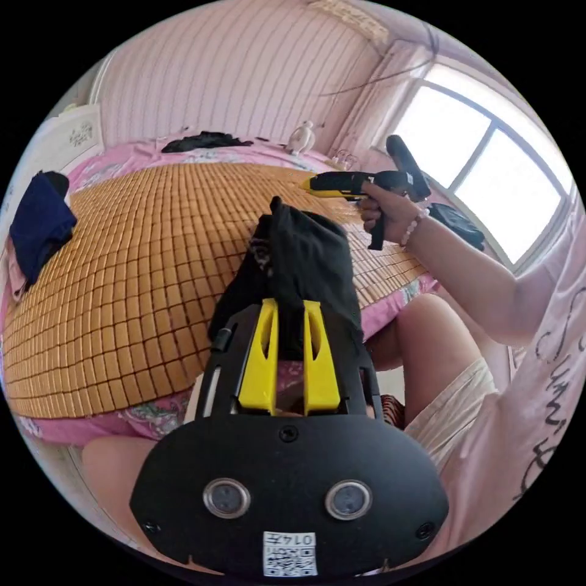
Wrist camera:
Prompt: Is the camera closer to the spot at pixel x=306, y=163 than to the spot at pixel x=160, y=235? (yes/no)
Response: no

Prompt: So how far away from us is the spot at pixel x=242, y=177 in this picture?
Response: 657 millimeters, roughly.

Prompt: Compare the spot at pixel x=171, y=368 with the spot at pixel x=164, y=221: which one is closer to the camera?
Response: The spot at pixel x=171, y=368 is nearer the lens.

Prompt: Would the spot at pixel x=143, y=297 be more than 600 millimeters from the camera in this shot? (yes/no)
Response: no

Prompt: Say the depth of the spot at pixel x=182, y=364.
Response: Estimated at 224 millimeters.

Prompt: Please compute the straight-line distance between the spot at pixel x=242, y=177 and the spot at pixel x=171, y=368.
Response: roughly 802 millimeters

